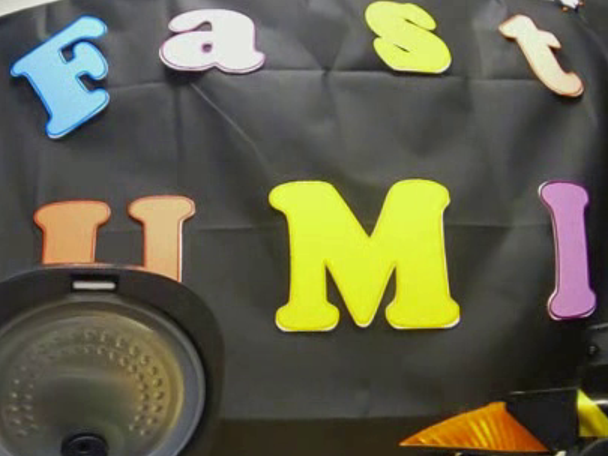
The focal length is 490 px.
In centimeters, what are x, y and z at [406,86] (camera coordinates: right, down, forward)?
(23.9, -32.7, 94.4)

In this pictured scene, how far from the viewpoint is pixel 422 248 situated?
855 millimetres

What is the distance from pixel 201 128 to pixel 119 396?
69.1 centimetres

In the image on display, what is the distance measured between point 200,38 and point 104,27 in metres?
0.236

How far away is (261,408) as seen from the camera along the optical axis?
76.4 cm

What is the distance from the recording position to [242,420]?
750mm

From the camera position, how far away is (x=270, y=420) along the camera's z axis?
75.7 centimetres

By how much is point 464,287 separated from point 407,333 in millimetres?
147

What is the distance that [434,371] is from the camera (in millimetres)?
813

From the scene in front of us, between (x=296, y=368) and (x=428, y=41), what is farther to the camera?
(x=428, y=41)

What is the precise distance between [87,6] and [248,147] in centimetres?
60.5

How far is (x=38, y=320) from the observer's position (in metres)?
0.285

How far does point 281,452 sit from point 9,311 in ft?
2.074

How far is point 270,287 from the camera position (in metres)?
0.822

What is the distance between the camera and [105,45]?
964 mm

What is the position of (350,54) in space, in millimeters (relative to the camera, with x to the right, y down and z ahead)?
(136, -407, 958)

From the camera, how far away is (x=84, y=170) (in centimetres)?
87.1

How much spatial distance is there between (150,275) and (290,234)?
0.537 meters

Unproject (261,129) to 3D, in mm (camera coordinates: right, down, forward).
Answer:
(-67, -211, 905)
